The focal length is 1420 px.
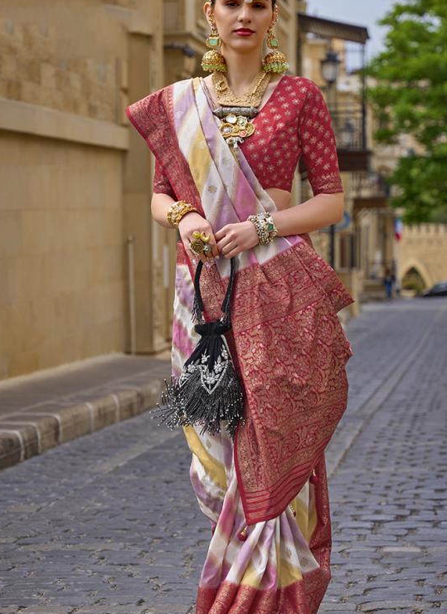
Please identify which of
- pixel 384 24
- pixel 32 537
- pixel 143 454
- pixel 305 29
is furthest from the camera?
pixel 384 24

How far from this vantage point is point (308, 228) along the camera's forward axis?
437 cm

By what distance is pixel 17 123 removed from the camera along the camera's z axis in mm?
13464

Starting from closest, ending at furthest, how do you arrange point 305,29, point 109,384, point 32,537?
point 32,537 < point 109,384 < point 305,29

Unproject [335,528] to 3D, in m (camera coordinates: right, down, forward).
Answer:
(0.52, 1.03, 6.60)

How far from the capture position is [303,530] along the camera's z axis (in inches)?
171

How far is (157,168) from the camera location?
179 inches

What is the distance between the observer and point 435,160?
5162 cm

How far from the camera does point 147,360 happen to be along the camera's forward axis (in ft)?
52.8

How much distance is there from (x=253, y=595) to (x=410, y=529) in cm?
257

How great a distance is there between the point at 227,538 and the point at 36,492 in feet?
12.9

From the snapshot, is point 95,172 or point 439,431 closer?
point 439,431

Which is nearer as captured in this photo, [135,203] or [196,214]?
[196,214]

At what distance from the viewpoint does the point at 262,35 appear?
14.5ft

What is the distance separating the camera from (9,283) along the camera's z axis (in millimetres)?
13281

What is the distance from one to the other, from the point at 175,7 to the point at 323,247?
61.5ft

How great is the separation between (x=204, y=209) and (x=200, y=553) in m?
2.24

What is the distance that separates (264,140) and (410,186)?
4866 centimetres

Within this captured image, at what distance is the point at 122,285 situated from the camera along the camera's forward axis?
56.3 feet

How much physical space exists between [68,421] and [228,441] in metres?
6.20

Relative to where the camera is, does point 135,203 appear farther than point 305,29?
No

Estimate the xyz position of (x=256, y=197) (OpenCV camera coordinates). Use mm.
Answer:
(101, -331, 4313)

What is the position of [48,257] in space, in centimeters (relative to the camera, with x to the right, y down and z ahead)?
(-178, -50, 1448)
